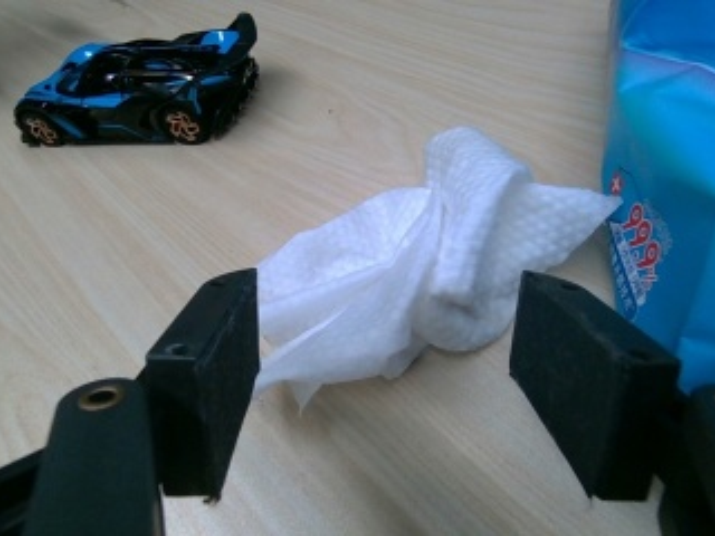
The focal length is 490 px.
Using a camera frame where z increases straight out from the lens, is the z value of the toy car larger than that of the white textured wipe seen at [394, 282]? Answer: yes
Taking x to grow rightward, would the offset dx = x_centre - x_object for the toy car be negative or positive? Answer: positive
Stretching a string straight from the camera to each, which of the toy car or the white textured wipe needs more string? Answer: the toy car
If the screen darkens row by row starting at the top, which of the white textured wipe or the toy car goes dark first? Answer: the toy car
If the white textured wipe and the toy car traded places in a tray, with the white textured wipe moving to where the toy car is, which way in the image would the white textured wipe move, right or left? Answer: left
